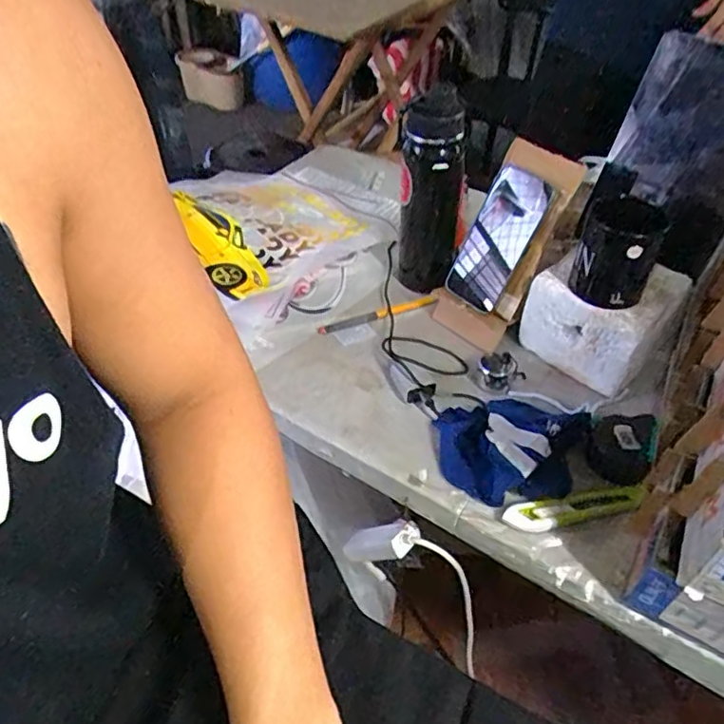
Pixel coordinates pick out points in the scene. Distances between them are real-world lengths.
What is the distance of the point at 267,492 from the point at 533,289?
49.9cm

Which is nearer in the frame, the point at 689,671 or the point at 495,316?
the point at 689,671

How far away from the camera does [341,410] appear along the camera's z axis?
69.8 centimetres

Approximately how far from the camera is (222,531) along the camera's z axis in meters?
0.331

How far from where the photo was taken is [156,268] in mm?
289

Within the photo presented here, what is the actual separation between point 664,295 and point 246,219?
583 mm

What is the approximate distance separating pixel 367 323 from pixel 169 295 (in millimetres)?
532

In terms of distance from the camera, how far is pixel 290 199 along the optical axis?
1.002m

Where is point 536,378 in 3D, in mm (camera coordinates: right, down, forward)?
(234, 22, 797)

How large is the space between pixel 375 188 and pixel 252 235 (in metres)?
0.328

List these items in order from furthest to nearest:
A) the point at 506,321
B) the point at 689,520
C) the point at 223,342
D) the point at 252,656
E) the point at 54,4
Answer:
the point at 506,321, the point at 689,520, the point at 223,342, the point at 252,656, the point at 54,4

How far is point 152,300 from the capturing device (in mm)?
298

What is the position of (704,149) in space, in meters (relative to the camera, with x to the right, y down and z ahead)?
(0.401, -0.248, 0.695)

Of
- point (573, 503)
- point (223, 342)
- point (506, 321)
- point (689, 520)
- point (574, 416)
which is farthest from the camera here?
point (506, 321)

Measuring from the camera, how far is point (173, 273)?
0.988 feet

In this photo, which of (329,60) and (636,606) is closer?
(636,606)

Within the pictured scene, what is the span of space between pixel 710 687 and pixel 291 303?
64.3cm

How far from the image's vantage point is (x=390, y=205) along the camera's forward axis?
1.059 meters

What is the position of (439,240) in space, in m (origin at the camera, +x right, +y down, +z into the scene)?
(0.107, -0.167, 0.818)

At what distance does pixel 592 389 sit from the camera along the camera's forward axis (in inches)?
29.18

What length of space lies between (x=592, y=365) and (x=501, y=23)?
7.705 ft

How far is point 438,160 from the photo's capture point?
749mm

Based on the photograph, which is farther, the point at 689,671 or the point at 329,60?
the point at 329,60
